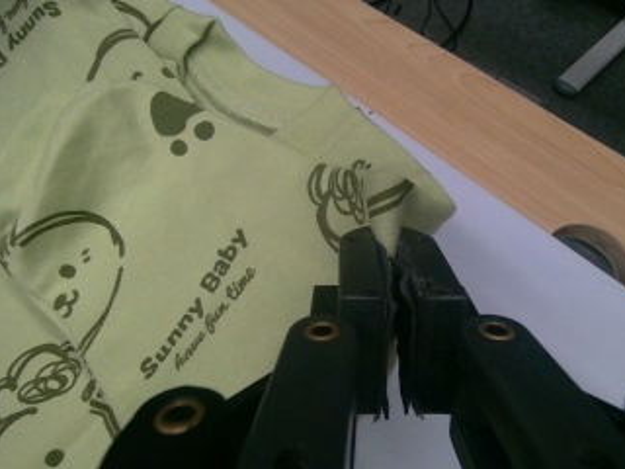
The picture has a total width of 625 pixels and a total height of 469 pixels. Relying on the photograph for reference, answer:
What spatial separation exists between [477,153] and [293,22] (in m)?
0.179

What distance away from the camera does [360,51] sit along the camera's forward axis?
0.316 meters

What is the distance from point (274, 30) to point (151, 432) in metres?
0.330

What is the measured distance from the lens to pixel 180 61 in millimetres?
174

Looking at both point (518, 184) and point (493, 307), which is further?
point (518, 184)

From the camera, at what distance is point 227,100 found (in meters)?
0.165

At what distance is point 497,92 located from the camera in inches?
11.46

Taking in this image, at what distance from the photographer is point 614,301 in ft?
0.649

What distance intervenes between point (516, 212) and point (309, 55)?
0.189m

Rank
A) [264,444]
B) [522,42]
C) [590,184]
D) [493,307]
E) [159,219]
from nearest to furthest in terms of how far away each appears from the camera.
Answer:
[264,444]
[159,219]
[493,307]
[590,184]
[522,42]

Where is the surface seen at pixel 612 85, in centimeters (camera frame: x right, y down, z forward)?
(86.5, -43.2, 114.9)

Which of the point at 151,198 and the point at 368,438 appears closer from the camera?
the point at 151,198

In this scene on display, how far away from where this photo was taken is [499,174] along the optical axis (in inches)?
10.21

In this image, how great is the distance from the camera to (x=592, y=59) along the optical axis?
115.9 centimetres

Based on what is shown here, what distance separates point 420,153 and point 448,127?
5.0cm

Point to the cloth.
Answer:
[227, 196]

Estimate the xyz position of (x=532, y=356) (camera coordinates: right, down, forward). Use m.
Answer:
(0.033, 0.018, 0.061)

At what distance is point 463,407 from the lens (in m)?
0.071
